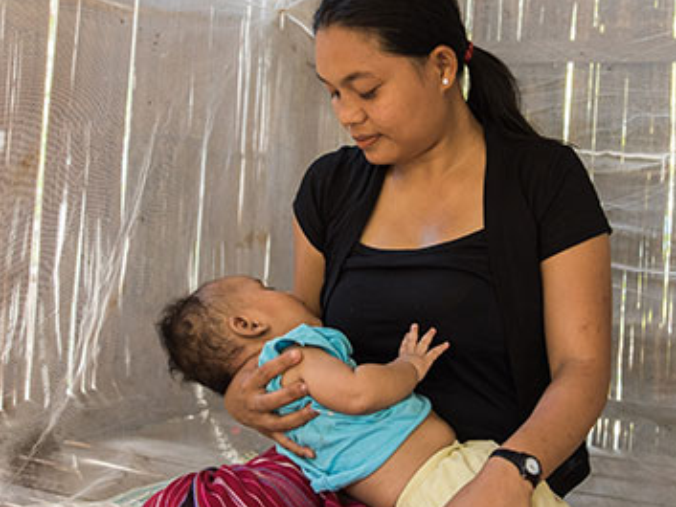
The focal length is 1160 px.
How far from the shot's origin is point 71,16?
2392 millimetres

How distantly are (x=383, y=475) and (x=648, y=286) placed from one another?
4.42 ft

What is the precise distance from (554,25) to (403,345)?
1408mm

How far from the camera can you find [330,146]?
3.08m

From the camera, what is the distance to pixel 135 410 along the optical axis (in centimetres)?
274

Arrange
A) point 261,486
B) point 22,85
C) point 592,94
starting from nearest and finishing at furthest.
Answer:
1. point 261,486
2. point 22,85
3. point 592,94

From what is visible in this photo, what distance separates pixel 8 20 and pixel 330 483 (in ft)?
4.01

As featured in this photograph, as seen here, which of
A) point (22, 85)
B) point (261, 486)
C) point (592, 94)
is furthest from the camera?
point (592, 94)

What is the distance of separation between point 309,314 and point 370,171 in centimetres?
24

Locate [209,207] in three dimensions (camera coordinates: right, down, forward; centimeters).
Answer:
(-31, -11, 285)

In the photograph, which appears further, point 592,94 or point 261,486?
point 592,94

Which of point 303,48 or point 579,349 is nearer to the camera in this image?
point 579,349

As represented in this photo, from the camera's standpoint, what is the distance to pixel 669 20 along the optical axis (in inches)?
103

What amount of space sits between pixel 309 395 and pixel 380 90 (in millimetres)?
426

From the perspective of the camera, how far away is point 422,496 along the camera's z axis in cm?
145

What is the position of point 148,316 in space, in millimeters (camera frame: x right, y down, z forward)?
(-439, 147, 2734)

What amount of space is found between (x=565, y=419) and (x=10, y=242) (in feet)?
4.14

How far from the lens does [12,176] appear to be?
2.29m

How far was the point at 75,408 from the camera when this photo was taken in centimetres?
254

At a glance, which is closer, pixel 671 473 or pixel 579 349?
pixel 579 349

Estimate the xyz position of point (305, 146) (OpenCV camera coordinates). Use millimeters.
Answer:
(-85, -283, 3074)

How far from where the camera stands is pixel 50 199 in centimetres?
239

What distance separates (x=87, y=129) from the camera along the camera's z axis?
2457 millimetres
